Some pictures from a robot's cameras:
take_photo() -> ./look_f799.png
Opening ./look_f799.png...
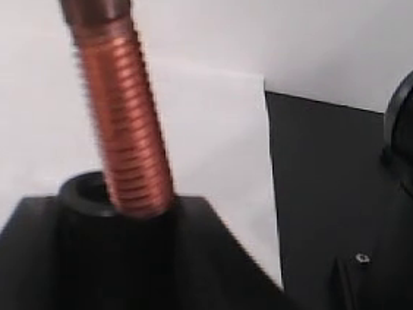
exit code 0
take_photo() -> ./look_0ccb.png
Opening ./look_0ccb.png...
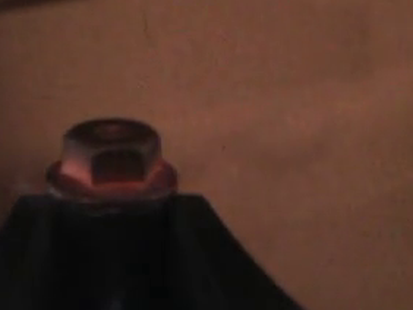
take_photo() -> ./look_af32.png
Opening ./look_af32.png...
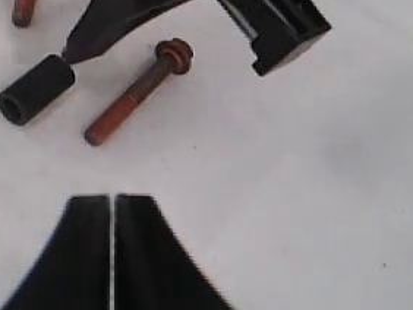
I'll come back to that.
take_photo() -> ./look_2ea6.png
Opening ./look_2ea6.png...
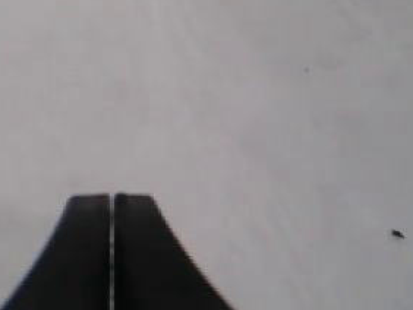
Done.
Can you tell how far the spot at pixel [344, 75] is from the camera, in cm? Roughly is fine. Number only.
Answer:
27
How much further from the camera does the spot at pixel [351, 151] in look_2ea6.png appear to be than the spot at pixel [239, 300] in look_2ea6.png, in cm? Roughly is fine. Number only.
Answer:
4
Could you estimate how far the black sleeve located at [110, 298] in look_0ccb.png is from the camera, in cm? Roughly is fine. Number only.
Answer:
11
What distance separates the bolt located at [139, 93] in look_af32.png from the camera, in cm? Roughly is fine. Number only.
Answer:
33
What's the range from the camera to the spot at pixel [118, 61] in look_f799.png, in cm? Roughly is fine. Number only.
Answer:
10
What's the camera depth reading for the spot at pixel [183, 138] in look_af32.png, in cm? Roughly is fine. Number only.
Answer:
35
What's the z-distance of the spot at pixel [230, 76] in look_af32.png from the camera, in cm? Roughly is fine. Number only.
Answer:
38
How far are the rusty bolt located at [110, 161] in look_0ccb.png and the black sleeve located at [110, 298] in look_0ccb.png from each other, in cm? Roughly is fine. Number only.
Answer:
2
